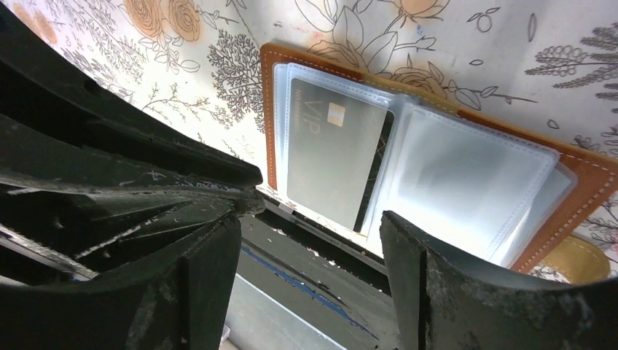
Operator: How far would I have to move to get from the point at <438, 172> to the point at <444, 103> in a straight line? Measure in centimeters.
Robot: 3.1
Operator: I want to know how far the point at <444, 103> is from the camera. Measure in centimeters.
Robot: 13.2
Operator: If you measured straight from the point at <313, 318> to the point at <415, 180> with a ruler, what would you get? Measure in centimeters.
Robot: 22.0
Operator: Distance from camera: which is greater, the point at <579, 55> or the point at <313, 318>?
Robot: point at <313, 318>
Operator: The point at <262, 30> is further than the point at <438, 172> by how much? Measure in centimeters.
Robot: 2.2
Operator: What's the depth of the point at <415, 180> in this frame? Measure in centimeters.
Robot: 15.1
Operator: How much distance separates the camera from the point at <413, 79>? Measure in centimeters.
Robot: 13.4
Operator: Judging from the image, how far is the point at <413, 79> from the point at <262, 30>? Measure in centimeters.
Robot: 8.3
